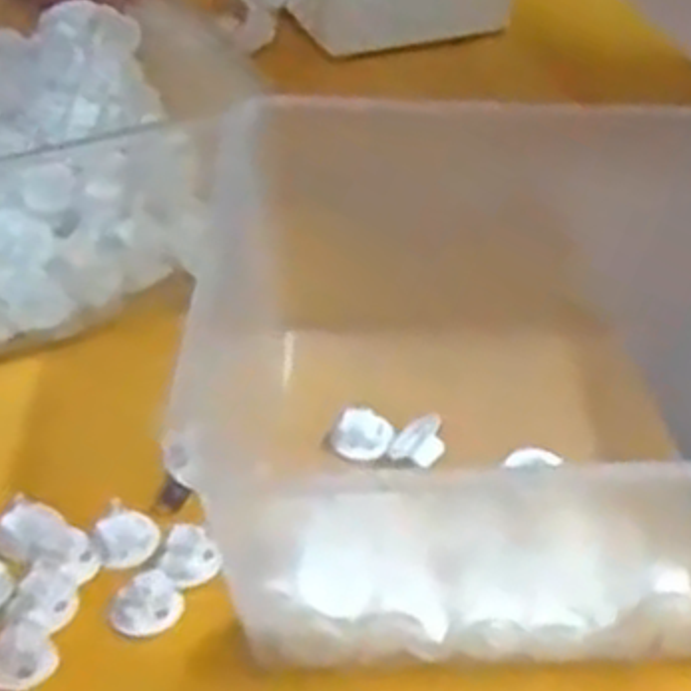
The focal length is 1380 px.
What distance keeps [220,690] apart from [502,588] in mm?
133

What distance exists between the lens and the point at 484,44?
3.784 feet

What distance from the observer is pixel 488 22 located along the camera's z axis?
1.144 meters

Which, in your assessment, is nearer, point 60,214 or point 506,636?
point 506,636

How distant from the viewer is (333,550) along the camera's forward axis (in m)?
0.634

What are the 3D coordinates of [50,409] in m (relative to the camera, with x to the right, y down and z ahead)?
(-0.157, 0.033, 0.776)

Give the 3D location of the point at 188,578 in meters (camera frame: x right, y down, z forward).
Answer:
(-0.073, 0.109, 0.685)

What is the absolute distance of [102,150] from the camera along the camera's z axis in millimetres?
889

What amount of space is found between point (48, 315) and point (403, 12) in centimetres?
43.2

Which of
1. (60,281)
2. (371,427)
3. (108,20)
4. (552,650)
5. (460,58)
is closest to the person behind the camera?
(552,650)

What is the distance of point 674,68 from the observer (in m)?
1.200

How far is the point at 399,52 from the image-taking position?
44.51 inches

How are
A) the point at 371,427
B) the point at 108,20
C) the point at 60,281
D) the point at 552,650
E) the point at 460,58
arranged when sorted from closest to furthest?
the point at 552,650, the point at 371,427, the point at 60,281, the point at 108,20, the point at 460,58

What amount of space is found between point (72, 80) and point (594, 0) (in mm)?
475

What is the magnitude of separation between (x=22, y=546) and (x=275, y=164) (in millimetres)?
243

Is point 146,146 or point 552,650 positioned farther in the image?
point 146,146

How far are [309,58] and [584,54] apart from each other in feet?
0.807

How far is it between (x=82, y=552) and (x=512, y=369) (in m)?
0.301

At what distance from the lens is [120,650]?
657mm

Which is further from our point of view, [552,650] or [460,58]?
[460,58]

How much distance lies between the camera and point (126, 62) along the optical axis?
3.056ft

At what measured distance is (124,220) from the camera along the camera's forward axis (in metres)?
0.881

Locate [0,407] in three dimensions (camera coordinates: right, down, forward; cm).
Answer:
(-18.4, 3.1, 78.0)
